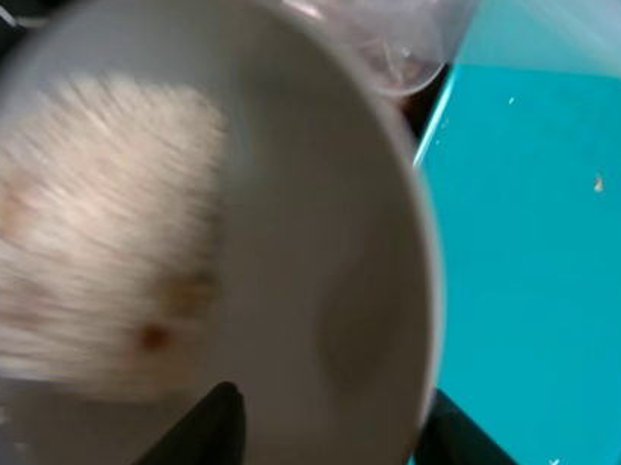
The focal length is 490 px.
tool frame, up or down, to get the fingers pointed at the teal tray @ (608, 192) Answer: down
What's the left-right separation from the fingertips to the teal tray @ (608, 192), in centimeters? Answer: 14.8 centimeters right
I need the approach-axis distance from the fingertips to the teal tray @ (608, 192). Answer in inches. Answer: 6.8 inches
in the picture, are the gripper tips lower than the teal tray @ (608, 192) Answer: yes
